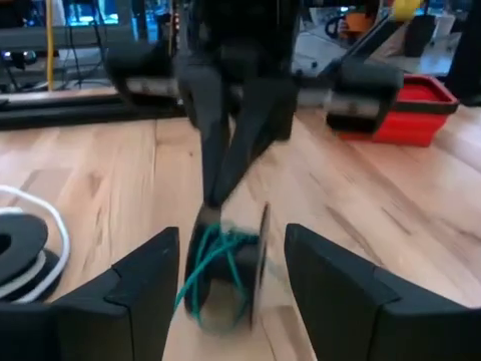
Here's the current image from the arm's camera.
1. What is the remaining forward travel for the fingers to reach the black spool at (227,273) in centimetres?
approx. 4.2 centimeters
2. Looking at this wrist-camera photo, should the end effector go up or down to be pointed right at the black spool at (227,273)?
down
